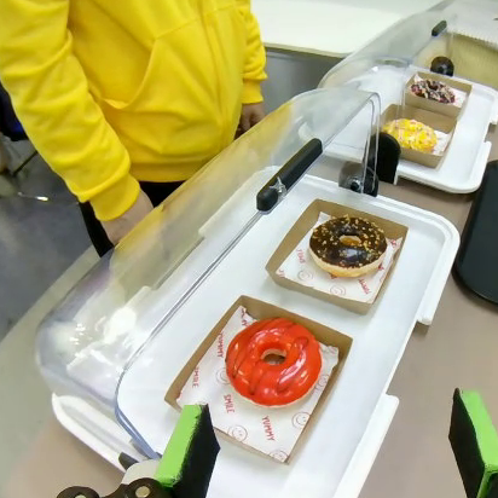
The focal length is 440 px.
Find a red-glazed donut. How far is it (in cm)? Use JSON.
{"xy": [265, 383], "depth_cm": 38.9}
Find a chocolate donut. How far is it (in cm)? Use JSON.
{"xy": [348, 245], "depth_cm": 52.2}
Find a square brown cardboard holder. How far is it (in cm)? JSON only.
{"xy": [393, 230], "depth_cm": 55.4}
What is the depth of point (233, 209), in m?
0.32
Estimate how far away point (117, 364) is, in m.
0.24
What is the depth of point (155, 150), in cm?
64.9
